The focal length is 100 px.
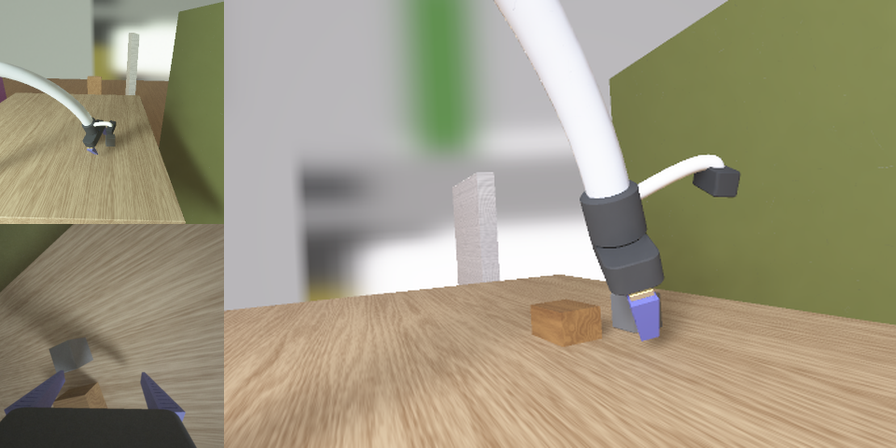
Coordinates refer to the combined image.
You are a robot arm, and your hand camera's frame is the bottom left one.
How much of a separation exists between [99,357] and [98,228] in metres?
0.203

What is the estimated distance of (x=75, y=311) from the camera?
0.182 meters

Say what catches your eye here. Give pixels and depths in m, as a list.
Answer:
- block (82, 398): 0.146 m

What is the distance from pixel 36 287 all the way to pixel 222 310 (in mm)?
313

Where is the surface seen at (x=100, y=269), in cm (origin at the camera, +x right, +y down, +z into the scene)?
(-1.7, -10.5, 15.6)

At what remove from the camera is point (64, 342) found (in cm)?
14.2

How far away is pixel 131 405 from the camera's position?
156 mm

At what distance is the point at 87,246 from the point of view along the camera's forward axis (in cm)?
16.1

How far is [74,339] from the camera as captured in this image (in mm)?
151

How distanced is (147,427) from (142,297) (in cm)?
13.3

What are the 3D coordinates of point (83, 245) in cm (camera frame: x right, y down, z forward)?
(-4.7, -15.1, 16.4)

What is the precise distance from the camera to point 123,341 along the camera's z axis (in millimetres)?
152

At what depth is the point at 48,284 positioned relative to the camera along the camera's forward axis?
20.1 centimetres

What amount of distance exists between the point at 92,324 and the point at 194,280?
148mm

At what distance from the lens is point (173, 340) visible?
12.6cm
